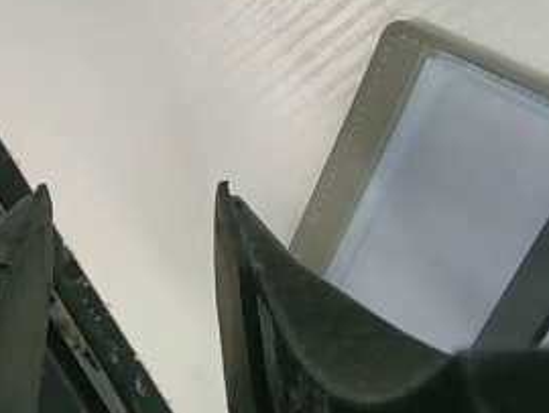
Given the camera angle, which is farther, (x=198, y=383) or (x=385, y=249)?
(x=198, y=383)

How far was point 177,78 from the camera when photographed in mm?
244

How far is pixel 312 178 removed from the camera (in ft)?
0.77

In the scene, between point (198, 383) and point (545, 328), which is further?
point (198, 383)

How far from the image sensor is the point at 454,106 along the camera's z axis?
20.4cm

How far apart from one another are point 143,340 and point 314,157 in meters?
0.09

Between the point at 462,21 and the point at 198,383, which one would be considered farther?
the point at 198,383

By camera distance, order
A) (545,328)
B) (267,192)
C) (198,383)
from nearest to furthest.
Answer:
(545,328) < (267,192) < (198,383)

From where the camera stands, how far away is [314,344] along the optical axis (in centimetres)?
8.3

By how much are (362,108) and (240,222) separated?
10.1 centimetres

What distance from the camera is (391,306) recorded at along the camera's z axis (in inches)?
8.75

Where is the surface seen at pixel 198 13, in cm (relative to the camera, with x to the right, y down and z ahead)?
(-2.3, -5.8, 23.6)

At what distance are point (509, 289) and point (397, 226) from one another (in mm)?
31

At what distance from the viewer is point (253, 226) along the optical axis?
12.6 centimetres

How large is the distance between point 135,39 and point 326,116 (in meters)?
0.07

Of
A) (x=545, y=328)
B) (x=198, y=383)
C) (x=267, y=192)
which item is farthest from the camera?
(x=198, y=383)

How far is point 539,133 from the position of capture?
196 mm

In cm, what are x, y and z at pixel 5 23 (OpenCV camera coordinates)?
(-9.5, -6.4, 26.8)

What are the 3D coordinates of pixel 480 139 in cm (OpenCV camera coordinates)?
(5.0, -1.7, 20.3)

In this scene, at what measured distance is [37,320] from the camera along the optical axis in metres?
0.13

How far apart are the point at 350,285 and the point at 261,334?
0.458 feet

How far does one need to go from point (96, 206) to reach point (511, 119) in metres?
0.14

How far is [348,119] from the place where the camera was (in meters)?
0.22
